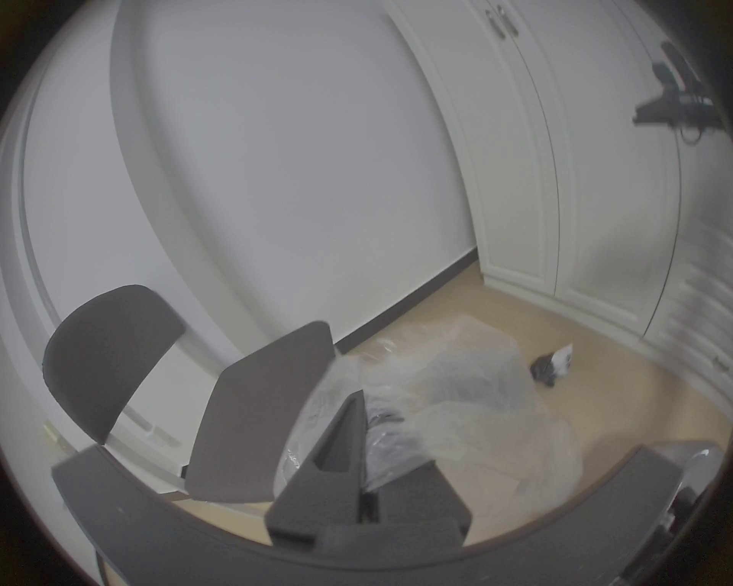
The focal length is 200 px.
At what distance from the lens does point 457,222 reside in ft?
3.415

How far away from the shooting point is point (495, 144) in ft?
1.651

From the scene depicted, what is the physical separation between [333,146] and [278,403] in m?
0.872

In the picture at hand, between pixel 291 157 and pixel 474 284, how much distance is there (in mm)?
1090

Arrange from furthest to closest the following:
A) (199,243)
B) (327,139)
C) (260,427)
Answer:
(327,139)
(199,243)
(260,427)

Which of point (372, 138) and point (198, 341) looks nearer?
point (198, 341)

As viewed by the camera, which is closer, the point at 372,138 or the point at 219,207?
the point at 219,207

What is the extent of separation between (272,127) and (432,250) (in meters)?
0.942

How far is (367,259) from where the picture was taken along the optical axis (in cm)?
89.7

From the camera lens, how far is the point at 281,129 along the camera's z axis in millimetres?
576

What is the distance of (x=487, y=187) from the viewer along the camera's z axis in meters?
0.646

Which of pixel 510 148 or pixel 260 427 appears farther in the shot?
pixel 510 148

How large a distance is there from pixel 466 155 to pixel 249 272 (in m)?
0.988

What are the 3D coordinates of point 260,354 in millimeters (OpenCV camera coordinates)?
(-274, 159, 463)

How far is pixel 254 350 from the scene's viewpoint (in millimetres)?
603

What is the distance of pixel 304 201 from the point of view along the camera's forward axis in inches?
28.00

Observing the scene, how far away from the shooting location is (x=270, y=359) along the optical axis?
0.423 meters

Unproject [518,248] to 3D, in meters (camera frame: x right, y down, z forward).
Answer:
(0.622, -0.183, 0.667)

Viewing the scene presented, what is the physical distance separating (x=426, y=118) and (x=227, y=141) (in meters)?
0.914

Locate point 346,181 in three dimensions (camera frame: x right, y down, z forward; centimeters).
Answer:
(-8.3, -46.3, 74.6)

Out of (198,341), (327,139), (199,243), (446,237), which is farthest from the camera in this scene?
(446,237)

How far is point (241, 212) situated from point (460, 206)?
43.59 inches

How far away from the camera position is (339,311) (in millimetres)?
925
